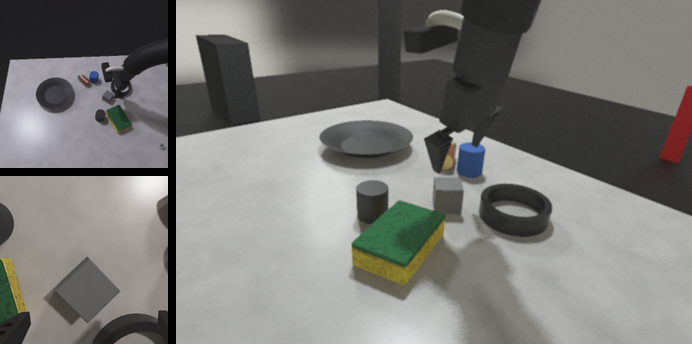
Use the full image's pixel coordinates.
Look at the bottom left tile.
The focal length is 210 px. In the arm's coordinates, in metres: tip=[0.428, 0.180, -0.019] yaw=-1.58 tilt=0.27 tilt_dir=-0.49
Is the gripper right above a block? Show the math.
Block: pixel (86, 289)
Spot straight below the gripper: (90, 300)
Offset right in the image ≈ -0.002 m
Offset up in the image ≈ 0.008 m
Image right, in the arm's axes = (cos(yaw), sin(yaw)) = (cos(-1.58), sin(-1.58)) = (-0.009, -1.000)
Image up, in the arm's axes = (-sin(yaw), cos(yaw)) = (1.000, -0.009)
Move = offset right · image right + offset up · image up = -0.002 · (-0.009, -1.000) + 0.008 · (1.000, -0.009) = (0.008, 0.002) m
Goal = tip + move = (0.428, 0.180) + (0.008, 0.002) = (0.436, 0.182) m
Distance to move = √(0.008² + 0.002²) = 0.008 m
Lined up (within 0.02 m)? 0.008 < 0.02, so yes
